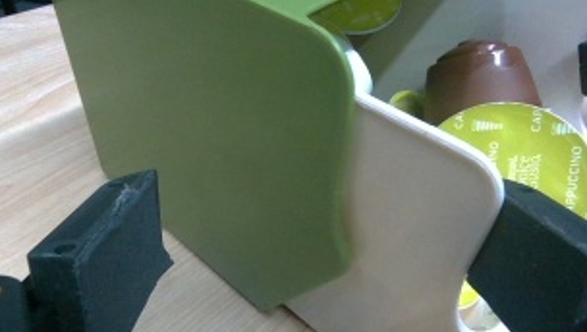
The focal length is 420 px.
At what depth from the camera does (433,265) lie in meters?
0.089

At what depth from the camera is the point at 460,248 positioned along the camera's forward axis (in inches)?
3.26

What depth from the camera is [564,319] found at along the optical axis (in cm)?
6.7

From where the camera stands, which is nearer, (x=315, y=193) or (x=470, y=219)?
(x=470, y=219)

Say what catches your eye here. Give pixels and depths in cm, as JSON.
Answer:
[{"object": "drawer", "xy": [406, 234], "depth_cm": 8.9}, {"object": "lopsided pull could spill pods", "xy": [530, 157], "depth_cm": 15.5}]

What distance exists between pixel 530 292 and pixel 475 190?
0.067ft

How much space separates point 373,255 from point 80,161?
0.192m

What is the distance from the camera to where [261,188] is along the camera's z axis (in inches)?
5.01

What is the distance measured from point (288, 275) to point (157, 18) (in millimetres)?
91

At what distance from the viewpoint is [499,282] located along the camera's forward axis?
8.1 cm

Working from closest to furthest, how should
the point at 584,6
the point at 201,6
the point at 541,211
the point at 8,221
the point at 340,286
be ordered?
1. the point at 541,211
2. the point at 201,6
3. the point at 340,286
4. the point at 584,6
5. the point at 8,221

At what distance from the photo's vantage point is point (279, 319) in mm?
175

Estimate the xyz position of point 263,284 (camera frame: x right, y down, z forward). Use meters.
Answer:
(-0.012, 0.046, 0.159)

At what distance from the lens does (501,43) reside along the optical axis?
0.562 ft

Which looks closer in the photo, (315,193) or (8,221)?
(315,193)

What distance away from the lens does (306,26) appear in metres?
0.089

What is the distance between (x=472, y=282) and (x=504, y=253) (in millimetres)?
12

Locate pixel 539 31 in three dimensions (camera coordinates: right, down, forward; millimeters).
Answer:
(101, -55, 179)
